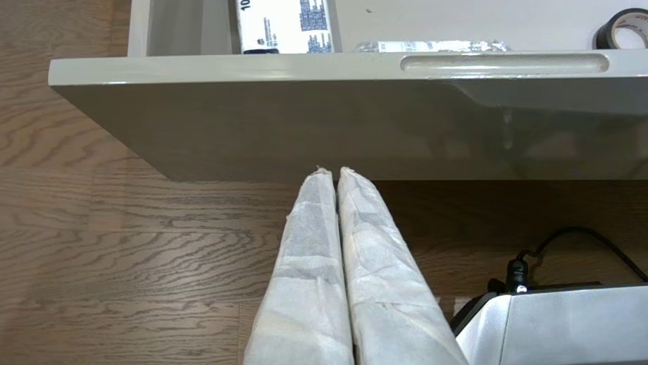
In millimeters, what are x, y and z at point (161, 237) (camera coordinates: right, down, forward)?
(-307, 105, 848)

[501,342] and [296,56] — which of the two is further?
[501,342]

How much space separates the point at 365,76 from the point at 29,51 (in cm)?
96.9

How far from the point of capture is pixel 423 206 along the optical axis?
87.0cm

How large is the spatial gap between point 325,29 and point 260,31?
0.068 metres

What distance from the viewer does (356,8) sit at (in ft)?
1.748

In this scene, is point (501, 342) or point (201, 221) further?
point (201, 221)

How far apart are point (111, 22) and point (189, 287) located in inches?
23.54

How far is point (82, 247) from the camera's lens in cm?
84.0

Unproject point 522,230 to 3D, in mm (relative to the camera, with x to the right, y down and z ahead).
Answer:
(363, 90, 859)

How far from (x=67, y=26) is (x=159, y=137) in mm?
812

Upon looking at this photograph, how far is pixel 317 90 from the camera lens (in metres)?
0.288

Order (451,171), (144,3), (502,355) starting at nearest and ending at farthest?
(144,3), (451,171), (502,355)

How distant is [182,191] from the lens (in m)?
0.871

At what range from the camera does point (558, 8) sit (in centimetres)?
53.4

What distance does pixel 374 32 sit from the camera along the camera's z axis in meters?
0.526

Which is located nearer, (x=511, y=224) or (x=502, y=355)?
(x=502, y=355)

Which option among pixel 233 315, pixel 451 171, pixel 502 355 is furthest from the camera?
pixel 233 315

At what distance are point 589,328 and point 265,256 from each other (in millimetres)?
512

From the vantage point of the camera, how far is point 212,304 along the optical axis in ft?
2.678

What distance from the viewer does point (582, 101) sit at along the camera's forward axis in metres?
0.310

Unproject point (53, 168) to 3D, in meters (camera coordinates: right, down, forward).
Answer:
(-0.538, -0.028, 0.883)

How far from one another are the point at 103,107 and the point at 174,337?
60.5 cm
